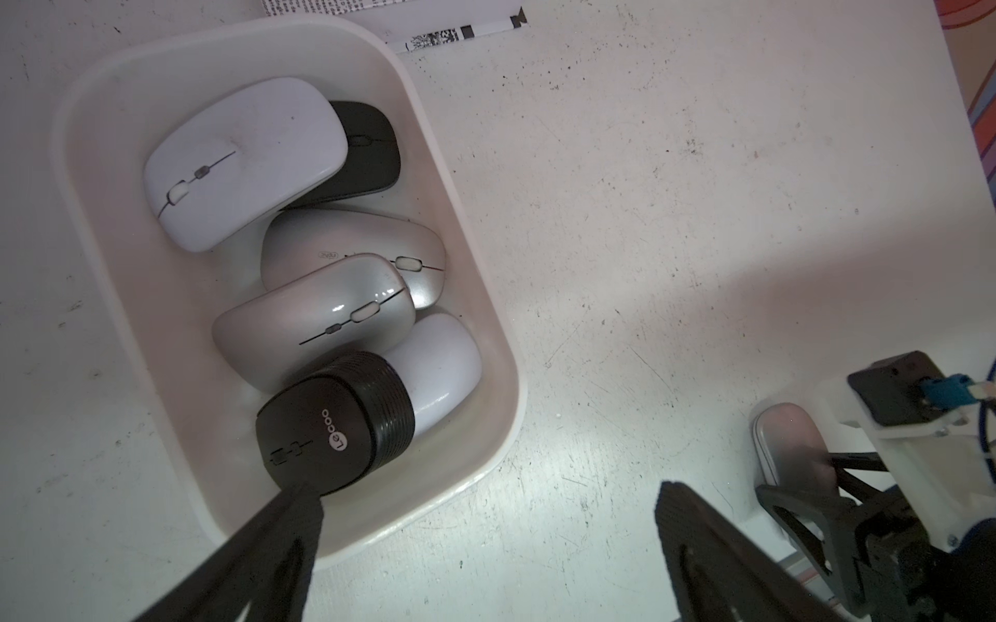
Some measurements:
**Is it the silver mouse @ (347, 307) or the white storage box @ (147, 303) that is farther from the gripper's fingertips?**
the white storage box

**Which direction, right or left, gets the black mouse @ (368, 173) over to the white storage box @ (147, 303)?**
left

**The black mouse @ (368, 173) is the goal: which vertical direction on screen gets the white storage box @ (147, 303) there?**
up

